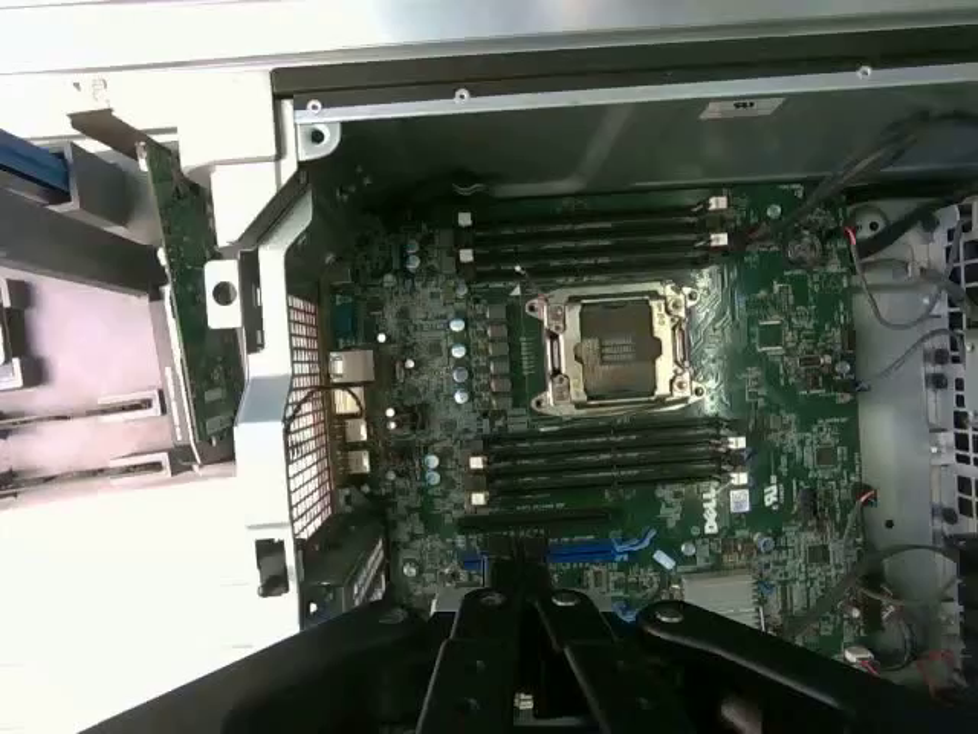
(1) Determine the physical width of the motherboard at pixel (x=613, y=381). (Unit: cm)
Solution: My estimate is 30.0 cm.
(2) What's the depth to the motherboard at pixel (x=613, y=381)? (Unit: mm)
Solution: It's about 351 mm away.
